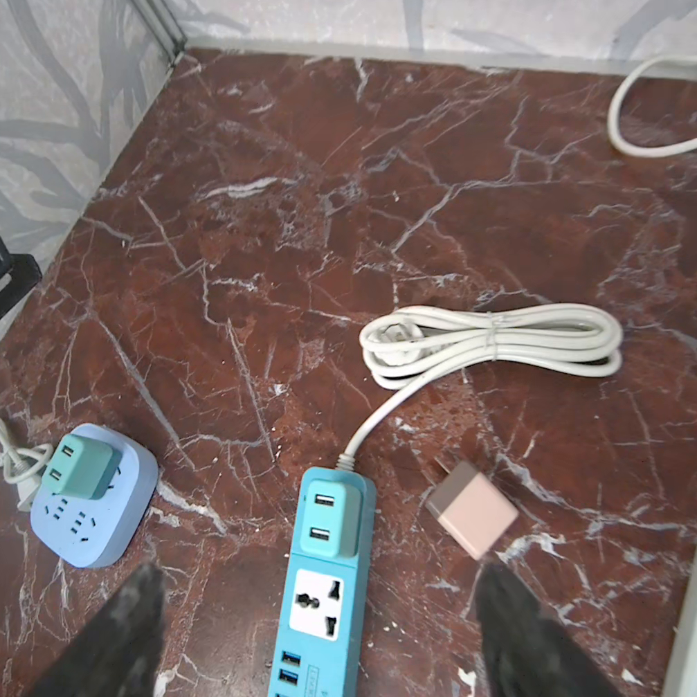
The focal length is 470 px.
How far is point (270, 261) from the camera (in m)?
0.471
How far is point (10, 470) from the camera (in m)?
0.470
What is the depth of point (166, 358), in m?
0.470
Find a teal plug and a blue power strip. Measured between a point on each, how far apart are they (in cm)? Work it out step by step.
Teal plug: pixel (84, 463), depth: about 37.2 cm
Blue power strip: pixel (315, 659), depth: about 29.9 cm
Difference across the image: about 20.6 cm
Depth difference = 37.2 - 29.9 = 7.3 cm
Distance = sqrt(difference across the image^2 + depth difference^2) = sqrt(20.6^2 + 7.3^2) = 21.9 cm
